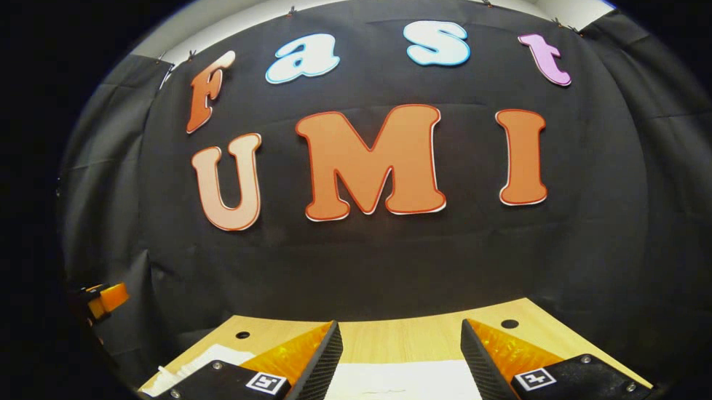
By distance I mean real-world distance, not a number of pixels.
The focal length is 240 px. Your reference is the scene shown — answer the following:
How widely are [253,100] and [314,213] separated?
1.639 ft

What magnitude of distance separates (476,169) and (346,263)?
0.487 metres

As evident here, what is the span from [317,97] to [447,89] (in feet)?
1.299

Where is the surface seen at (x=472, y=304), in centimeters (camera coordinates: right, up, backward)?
(36.9, -38.1, -61.1)

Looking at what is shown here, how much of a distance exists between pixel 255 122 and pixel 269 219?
0.359 meters

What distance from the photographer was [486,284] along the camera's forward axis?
23.83 inches

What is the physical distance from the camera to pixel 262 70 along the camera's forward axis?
0.678 metres

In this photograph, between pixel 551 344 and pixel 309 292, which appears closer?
pixel 551 344

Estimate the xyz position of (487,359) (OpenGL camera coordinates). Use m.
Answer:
(0.062, -0.090, -0.076)

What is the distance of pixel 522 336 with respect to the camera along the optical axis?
0.392 metres

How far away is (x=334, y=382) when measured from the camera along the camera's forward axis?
0.350m

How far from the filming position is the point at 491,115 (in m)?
0.580

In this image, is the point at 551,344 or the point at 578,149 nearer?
the point at 551,344

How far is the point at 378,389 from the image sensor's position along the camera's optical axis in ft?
1.009

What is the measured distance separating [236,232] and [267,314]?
345 mm

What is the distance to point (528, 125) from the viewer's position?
0.557 metres

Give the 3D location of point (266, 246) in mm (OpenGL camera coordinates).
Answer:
(-287, -156, -688)

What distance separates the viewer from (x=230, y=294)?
28.28 inches

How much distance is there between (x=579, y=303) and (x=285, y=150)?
122.3 centimetres

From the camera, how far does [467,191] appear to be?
1.971 ft

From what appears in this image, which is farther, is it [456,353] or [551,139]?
[551,139]
